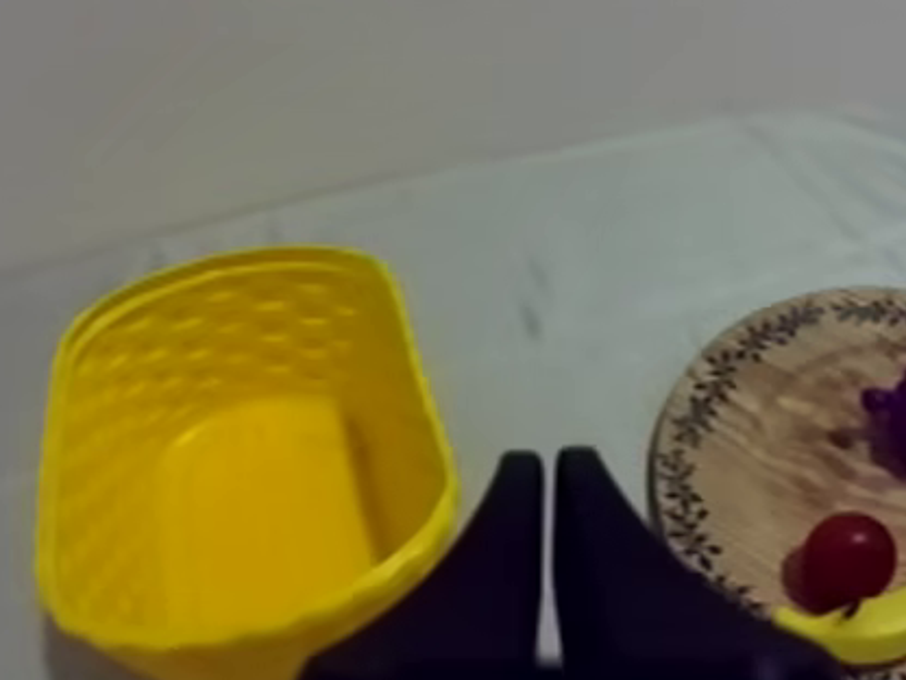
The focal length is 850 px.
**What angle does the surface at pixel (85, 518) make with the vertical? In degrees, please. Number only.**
10

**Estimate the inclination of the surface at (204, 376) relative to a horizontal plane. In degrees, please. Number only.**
82

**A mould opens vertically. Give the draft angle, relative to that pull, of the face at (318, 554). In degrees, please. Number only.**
88

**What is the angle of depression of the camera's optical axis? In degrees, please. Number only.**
45

